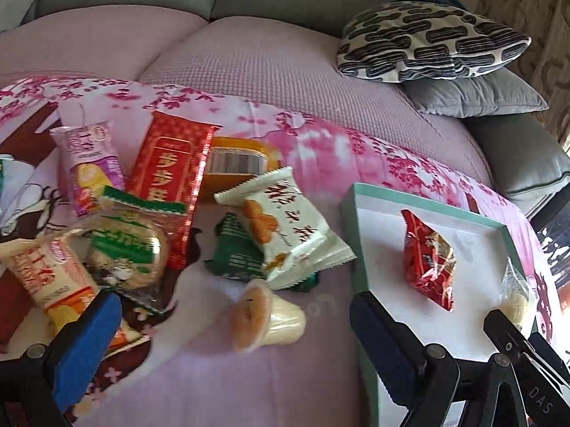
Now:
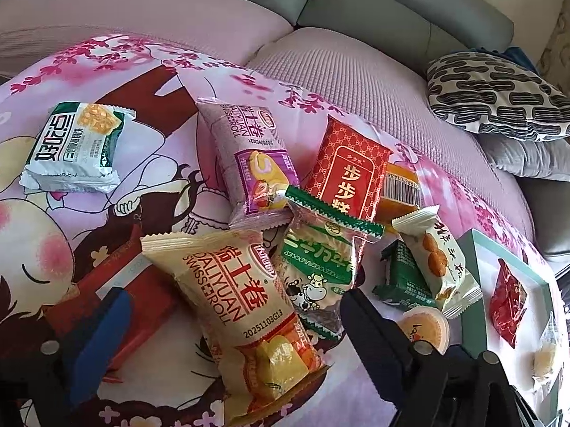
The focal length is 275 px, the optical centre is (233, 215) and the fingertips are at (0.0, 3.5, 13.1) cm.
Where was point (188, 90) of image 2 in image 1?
[62, 120]
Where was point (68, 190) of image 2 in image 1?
out of view
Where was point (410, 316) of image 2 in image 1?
[246, 290]
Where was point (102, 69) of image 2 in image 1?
[4, 119]
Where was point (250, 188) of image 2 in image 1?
[76, 196]
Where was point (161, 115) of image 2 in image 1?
[34, 150]
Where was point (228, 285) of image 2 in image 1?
[30, 270]
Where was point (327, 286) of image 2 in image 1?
[134, 266]
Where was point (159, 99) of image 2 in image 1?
[37, 136]
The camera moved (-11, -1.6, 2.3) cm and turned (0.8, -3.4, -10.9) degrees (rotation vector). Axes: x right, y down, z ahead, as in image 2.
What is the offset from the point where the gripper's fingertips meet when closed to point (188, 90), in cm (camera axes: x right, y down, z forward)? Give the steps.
Same point in image 1: (62, 120)
Lens distortion: too large to triangulate
Estimated depth ≈ 24.2 cm
Right of the camera ≈ -4.3 cm
Down from the camera ≈ -12.1 cm
From the fingertips = (right, down, depth) - fingertips = (-4.3, -12.1, 24.2) - (0.0, 3.5, 13.1) = (-4.3, -15.6, 11.1) cm
Between the fingers? no
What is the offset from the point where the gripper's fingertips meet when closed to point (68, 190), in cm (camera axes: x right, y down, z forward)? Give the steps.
Same point in image 1: out of view, so can't triangulate
Estimated depth ≈ 14.7 cm
Right of the camera ≈ -10.2 cm
Down from the camera ≈ -1.6 cm
From the fingertips = (right, down, depth) - fingertips = (-10.2, -1.6, 14.7) - (0.0, 3.5, 13.1) = (-10.2, -5.1, 1.6) cm
Between the fingers? no
